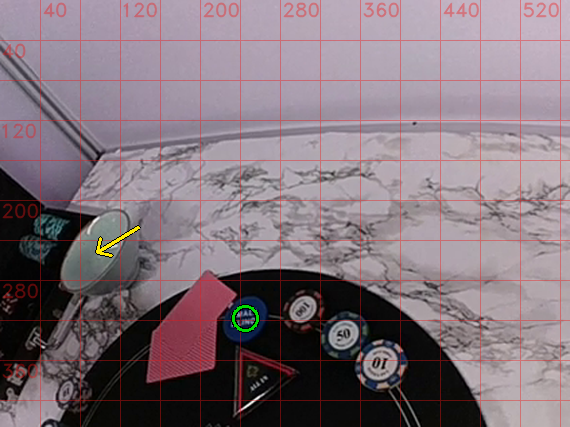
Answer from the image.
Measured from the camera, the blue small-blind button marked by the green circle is 44 cm away.
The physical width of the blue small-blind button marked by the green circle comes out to 5 cm.
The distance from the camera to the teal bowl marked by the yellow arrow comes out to 56 cm.
